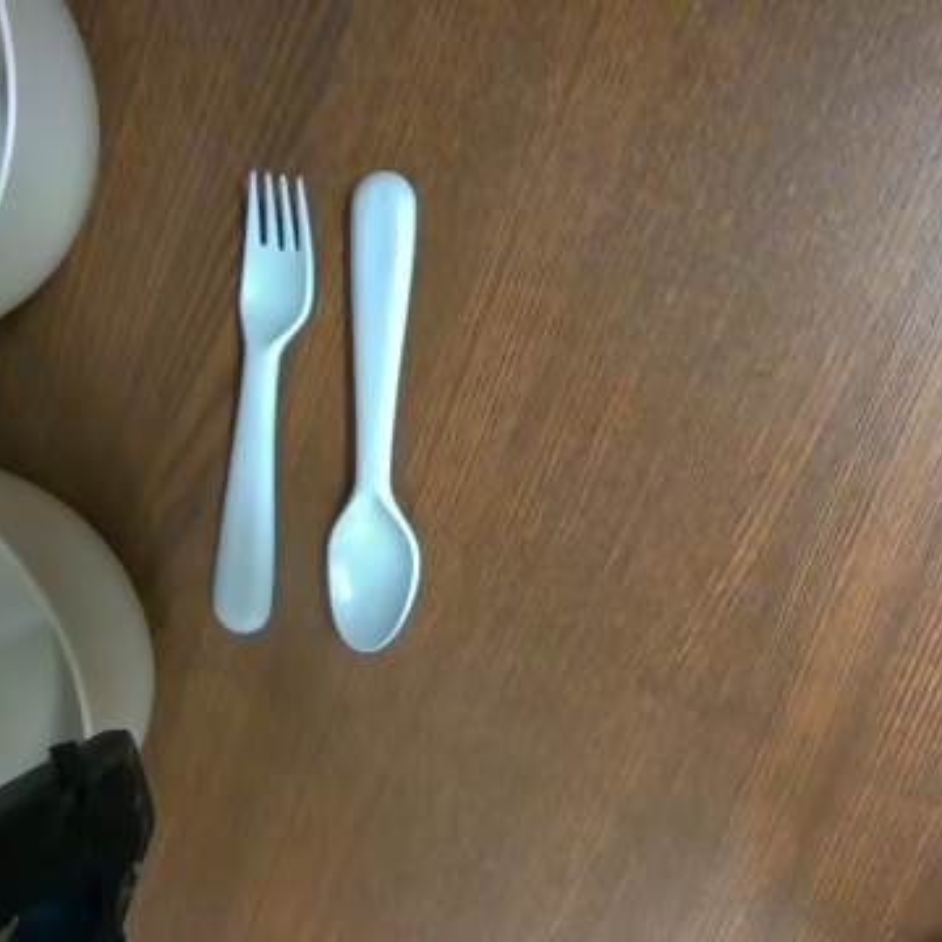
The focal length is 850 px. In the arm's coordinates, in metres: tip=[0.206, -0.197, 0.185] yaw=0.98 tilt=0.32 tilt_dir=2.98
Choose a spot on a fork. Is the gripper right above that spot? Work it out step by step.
Fork: at (276, 296)
Going straight down, the gripper lands at: (636, 490)
Error right in the image ~ -0.123 m
Error up in the image ~ 0.065 m
Image right, in the arm's axes = (cos(yaw), sin(yaw)) = (cos(0.98), sin(0.98)) = (0.557, 0.830)
Image up, in the arm's axes = (-sin(yaw), cos(yaw)) = (-0.830, 0.557)
Move = error right * image right + error up * image up = -0.123 * (0.557, 0.830) + 0.065 * (-0.830, 0.557) = (-0.122, -0.066) m
Goal = tip + move = (0.206, -0.197) + (-0.122, -0.066) = (0.084, -0.263) m
Length of the move = sqrt((-0.122)**2 + (-0.066)**2) = 0.139 m
Lined up (within 0.02 m)? 0.139 >= 0.02, so no
